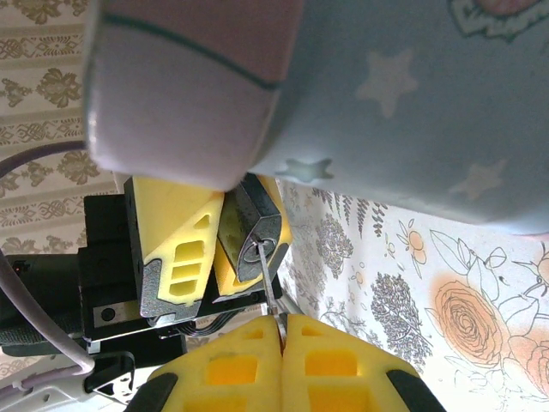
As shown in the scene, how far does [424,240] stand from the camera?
0.168 m

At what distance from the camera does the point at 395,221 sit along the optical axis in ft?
0.618

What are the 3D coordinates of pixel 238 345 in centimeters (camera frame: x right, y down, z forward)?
(-0.9, 3.1, 7.4)

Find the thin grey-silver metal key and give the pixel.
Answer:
(269, 292)

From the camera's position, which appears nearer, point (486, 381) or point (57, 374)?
point (486, 381)

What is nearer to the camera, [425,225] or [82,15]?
[425,225]

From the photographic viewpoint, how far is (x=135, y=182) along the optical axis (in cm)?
11.9

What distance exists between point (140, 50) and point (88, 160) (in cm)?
68.0

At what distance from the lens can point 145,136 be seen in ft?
0.139

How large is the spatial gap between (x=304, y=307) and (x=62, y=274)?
10.71 inches

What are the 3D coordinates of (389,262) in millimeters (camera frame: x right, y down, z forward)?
(68, 34, 203)

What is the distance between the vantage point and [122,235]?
16.1 centimetres

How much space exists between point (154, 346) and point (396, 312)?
17.5 cm

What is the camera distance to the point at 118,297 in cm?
15.9

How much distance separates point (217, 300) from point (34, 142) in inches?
24.39

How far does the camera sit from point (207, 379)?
6.4 centimetres

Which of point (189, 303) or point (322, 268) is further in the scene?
point (322, 268)

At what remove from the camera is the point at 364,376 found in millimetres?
62
